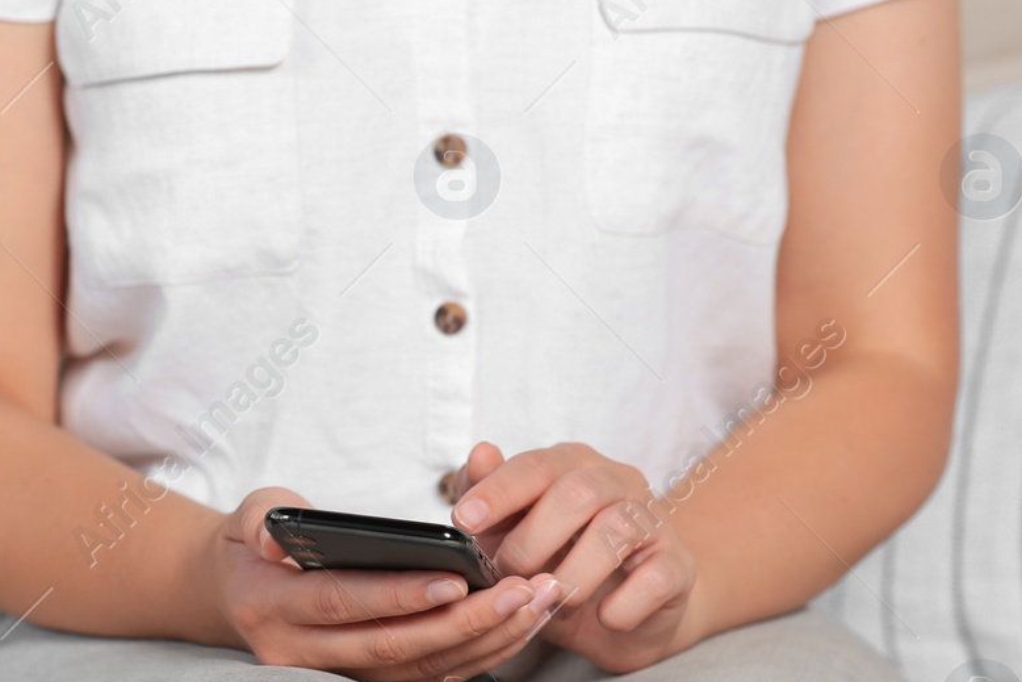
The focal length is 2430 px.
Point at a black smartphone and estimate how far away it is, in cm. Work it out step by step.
Position in the image: (380, 545)
Opposite edges: (268, 524), (493, 563)
Size in the image = sqrt((493 - 268)^2 + (563 - 524)^2) = 228 px
Actual size: about 12.3 cm
Depth = focal length * actual size / size in the image = 2430 * 12.3 / 228 = 131.1 cm
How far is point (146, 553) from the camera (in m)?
1.508
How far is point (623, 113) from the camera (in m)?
1.617
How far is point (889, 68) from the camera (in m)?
1.677
